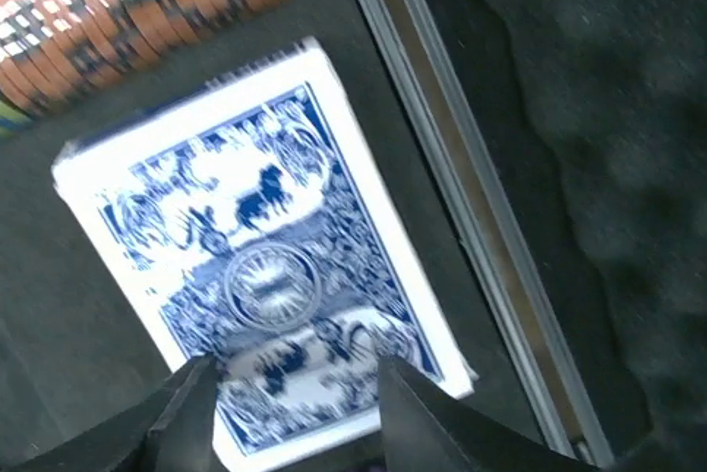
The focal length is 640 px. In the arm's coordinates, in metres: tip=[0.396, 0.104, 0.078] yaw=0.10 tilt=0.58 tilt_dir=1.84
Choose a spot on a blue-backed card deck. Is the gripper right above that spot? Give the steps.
Blue-backed card deck: pixel (226, 197)
Spot straight below the gripper: (301, 354)
Offset right in the picture ≈ -0.016 m
Offset up in the picture ≈ 0.039 m
Picture right, in the arm's axes = (cos(yaw), sin(yaw)) = (cos(0.10), sin(0.10)) = (0.995, 0.100)
Picture up, in the arm's axes = (-sin(yaw), cos(yaw)) = (-0.100, 0.995)
Move = offset right · picture right + offset up · picture up = -0.016 · (0.995, 0.100) + 0.039 · (-0.100, 0.995) = (-0.020, 0.037) m
Goal = tip + move = (0.396, 0.104) + (-0.020, 0.037) = (0.376, 0.141) m
Distance to move = √((-0.020)² + 0.037²) = 0.042 m
Lined up (within 0.02 m)? 0.042 ≥ 0.02, so no
